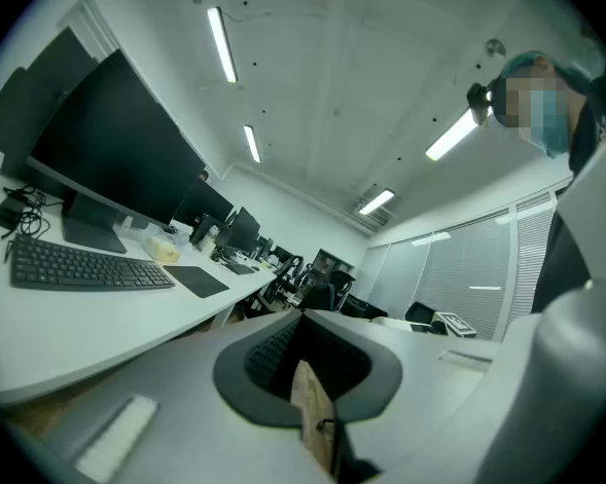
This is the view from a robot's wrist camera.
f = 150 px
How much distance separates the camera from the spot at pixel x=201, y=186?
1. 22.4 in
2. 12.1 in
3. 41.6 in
3. 41.6 in
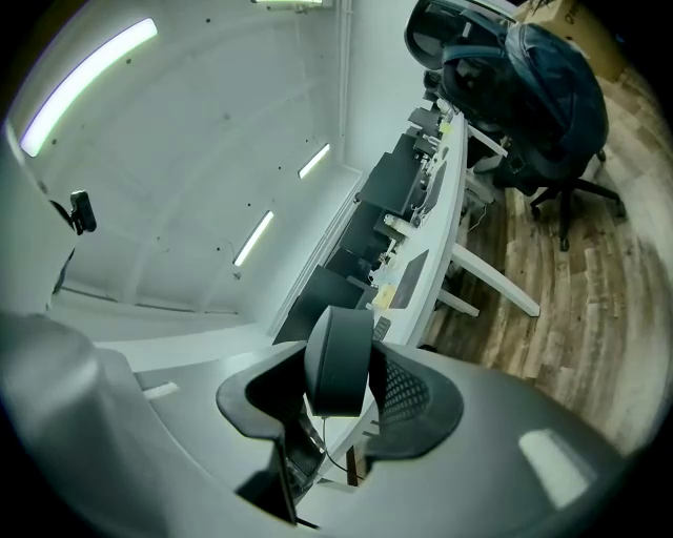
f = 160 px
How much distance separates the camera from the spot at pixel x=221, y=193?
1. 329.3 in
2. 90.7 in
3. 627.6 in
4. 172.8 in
2. 90.7 in
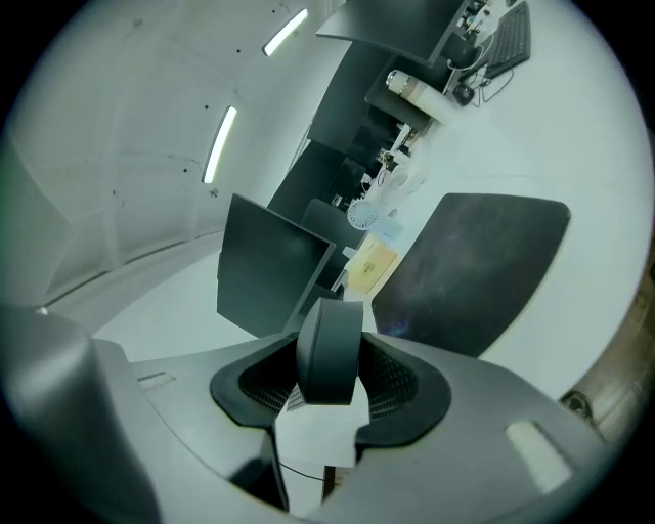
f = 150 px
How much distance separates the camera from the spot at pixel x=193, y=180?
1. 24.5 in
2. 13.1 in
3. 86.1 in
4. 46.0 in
3. 86.1 in
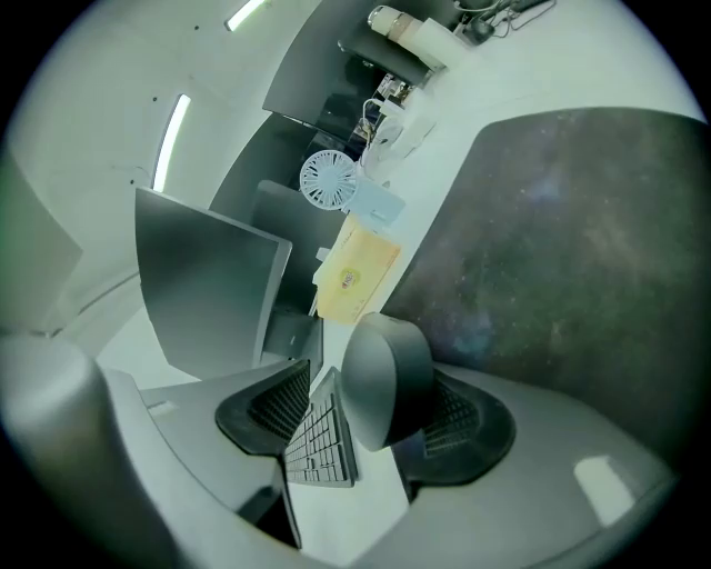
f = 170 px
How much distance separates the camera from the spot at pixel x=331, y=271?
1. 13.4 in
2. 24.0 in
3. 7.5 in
3. 7.5 in
